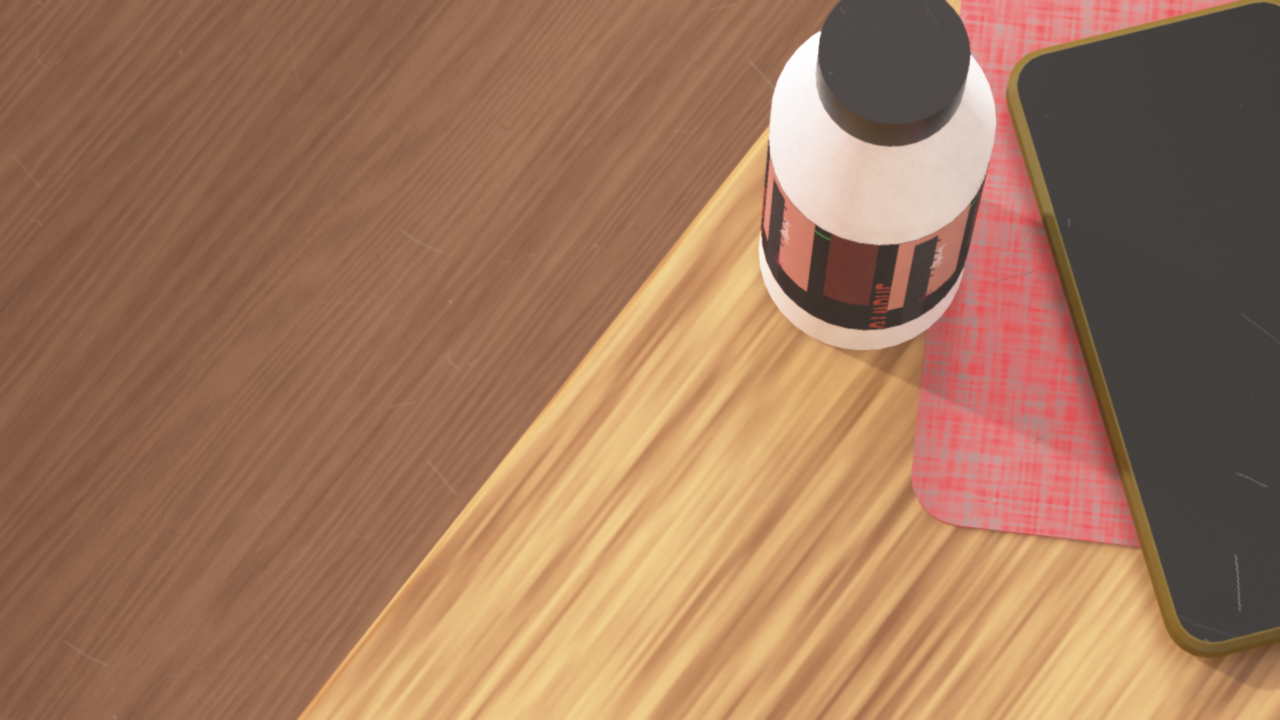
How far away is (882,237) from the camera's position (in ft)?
2.865

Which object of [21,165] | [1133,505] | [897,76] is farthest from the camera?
[21,165]

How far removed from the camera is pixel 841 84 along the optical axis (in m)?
0.835

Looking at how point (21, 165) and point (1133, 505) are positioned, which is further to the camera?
point (21, 165)

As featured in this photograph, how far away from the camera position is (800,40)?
5.525 feet

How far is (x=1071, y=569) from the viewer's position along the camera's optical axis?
0.934 meters

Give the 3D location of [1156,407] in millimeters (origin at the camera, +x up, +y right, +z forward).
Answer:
(-10, 113, 936)

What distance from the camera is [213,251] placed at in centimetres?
165.8

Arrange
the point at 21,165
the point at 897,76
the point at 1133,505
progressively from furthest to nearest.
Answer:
the point at 21,165
the point at 1133,505
the point at 897,76

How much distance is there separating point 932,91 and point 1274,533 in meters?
0.153

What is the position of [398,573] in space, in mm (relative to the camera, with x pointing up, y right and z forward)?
(-81, -92, 1621)

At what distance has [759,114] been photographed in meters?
1.675

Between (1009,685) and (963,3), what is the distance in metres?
0.159

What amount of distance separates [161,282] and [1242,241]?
0.776 metres

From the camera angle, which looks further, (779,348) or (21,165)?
(21,165)

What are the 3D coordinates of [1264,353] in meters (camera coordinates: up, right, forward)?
(0.001, 0.137, 0.939)

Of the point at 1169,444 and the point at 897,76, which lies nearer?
the point at 897,76

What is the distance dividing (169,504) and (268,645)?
0.068 m

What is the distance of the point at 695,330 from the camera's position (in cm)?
95.0

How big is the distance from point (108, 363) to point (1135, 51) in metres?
0.757

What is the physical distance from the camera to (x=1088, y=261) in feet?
3.102

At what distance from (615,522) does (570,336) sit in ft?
2.338

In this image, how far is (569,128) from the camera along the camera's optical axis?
1673 mm
